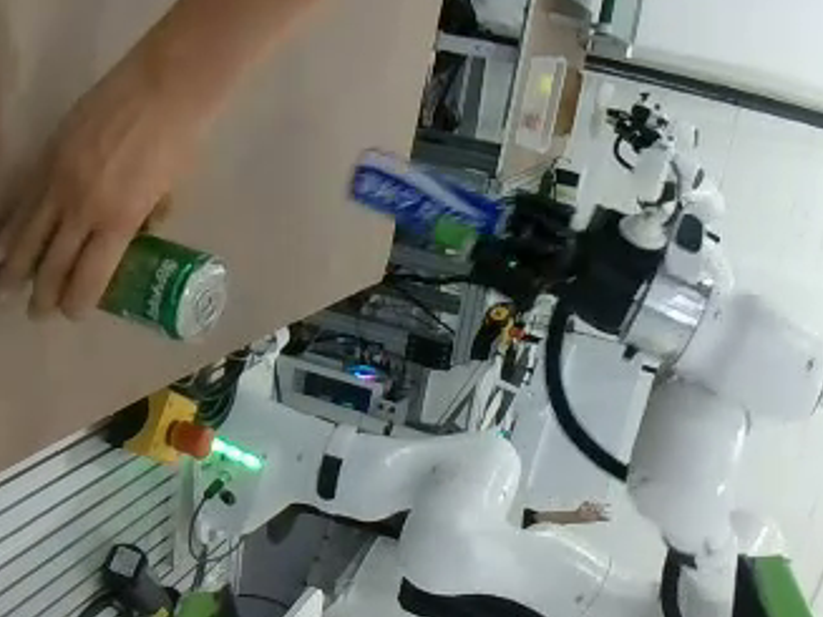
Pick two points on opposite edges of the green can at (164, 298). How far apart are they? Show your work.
True size ≈ 5.3 cm
Edges: (153, 327), (185, 248)
Size in pixels = √((185 - 153)² + (327 - 248)²) = 85 px
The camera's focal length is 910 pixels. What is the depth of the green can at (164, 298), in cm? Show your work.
Distance from the camera = focal length × true size / size in pixels = 910 × 5.3 / 85 = 56.7 cm
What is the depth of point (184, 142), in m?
0.510
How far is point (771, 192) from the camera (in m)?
4.292
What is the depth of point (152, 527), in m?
1.080
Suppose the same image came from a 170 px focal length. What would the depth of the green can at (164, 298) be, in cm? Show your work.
Distance from the camera = focal length × true size / size in pixels = 170 × 5.3 / 85 = 10.6 cm
